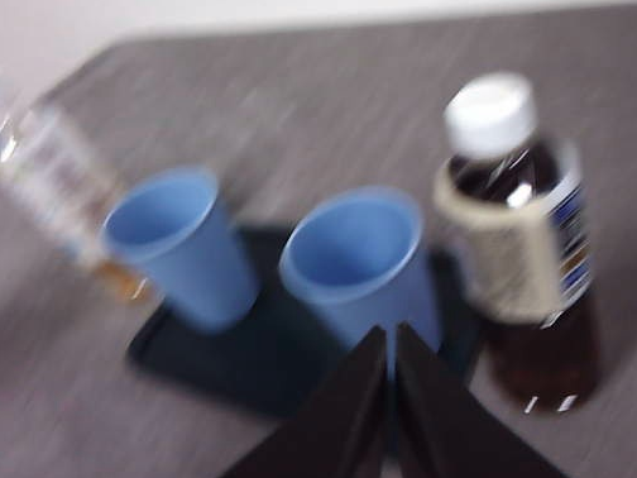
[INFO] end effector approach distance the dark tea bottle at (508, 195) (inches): 4.3
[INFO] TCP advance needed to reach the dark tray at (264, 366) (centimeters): 23.3
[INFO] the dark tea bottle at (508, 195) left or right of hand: right
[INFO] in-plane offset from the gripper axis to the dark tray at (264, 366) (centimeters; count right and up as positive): [-8.8, -18.0]
